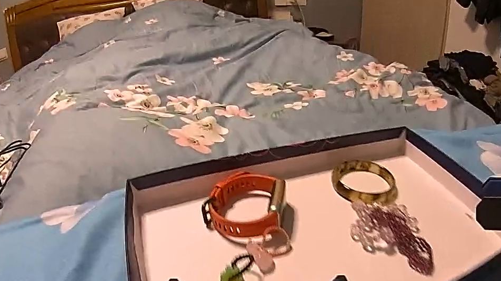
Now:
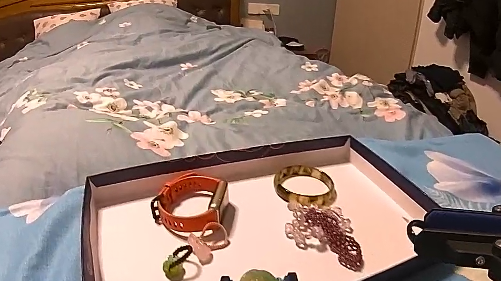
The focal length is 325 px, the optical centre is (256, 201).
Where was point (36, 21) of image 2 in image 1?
[59, 23]
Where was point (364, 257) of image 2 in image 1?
[434, 260]
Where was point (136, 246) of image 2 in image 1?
[188, 256]
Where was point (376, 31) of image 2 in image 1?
[405, 18]
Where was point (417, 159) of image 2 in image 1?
[471, 151]
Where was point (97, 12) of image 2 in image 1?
[121, 11]
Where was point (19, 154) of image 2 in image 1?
[50, 158]
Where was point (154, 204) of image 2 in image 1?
[206, 207]
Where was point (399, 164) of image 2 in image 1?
[457, 156]
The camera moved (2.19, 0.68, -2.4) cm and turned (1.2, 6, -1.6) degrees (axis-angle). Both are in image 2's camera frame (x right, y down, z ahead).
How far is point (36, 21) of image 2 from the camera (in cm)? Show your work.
In image 1: (59, 23)
Lens distortion: too large to triangulate
Depth by eye: about 144.3 cm
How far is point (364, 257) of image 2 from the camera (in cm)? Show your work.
In image 1: (434, 260)
Lens distortion: too large to triangulate
Depth by eye: about 25.7 cm
